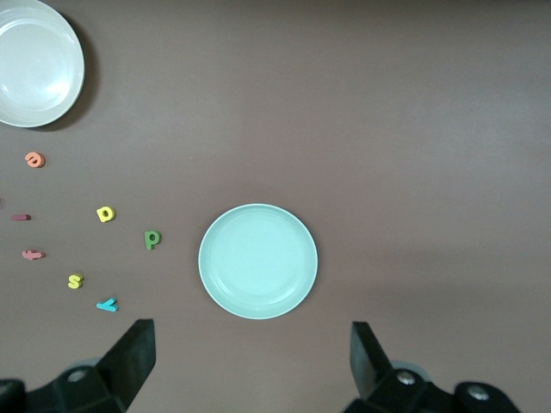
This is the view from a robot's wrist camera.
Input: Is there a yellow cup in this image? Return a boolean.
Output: False
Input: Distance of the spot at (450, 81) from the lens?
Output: The spot at (450, 81) has a depth from the camera of 53.8 cm.
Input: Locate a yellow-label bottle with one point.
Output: I don't see a yellow-label bottle.
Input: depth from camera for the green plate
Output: The distance between the lens and the green plate is 57.4 cm.
